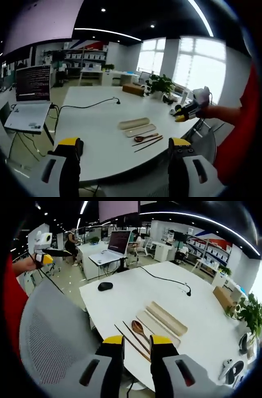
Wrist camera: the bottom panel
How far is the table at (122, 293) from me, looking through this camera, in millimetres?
about 519 mm
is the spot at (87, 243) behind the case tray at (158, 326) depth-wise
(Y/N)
Y
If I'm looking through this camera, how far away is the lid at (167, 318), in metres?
about 0.382 m
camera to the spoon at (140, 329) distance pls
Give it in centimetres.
about 33.7 cm
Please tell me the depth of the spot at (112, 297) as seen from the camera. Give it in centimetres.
about 48.6 cm
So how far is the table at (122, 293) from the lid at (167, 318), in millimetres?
about 290 mm
